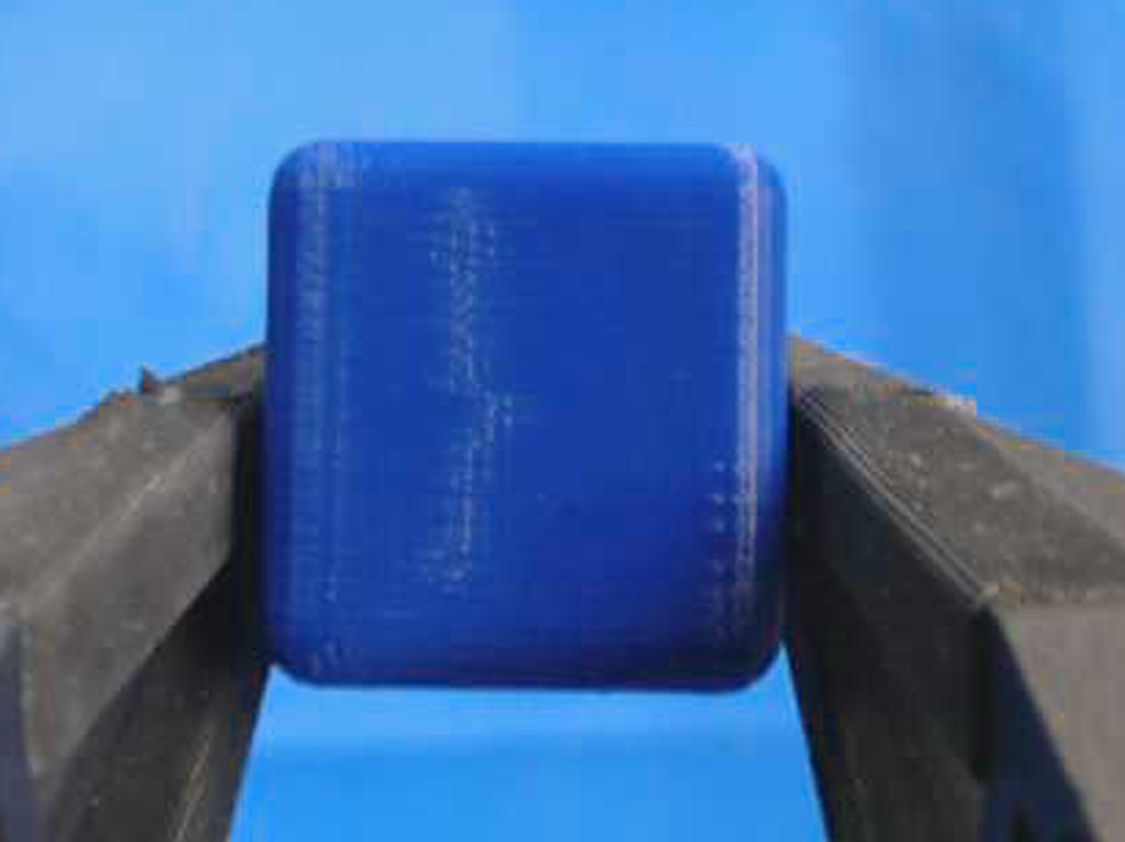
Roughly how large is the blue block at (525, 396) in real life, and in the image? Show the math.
Real size ~ 4.0 cm
Edge pixels: (522, 683), (528, 146)
Size in the image = sqrt((528 - 522)**2 + (683 - 146)**2) = 537 px
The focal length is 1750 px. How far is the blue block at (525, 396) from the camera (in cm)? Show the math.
Distance = focal length * real size / size in the image = 1750 * 4.0 / 537 = 13.0 cm
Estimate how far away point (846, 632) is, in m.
0.14
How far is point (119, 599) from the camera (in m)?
0.10
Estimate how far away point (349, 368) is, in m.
0.13
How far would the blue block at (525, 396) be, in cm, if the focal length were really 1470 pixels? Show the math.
Distance = focal length * real size / size in the image = 1470 * 4.0 / 537 = 10.9 cm
